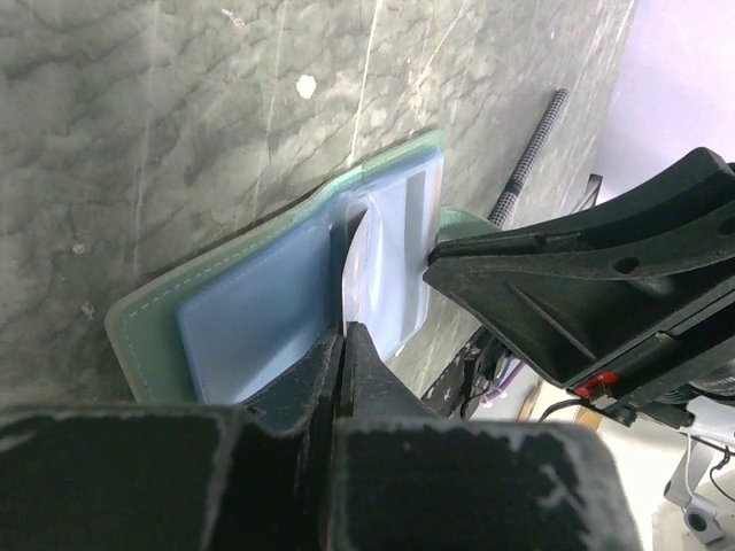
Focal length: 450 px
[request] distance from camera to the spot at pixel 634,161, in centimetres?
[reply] 56.9
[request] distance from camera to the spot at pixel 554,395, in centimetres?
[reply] 84.5
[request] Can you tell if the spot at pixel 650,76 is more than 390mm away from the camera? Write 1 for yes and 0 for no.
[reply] 1
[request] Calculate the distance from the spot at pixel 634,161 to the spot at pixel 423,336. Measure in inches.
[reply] 18.2
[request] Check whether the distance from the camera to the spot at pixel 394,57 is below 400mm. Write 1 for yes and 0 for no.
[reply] 1
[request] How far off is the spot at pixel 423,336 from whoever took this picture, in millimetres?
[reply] 278
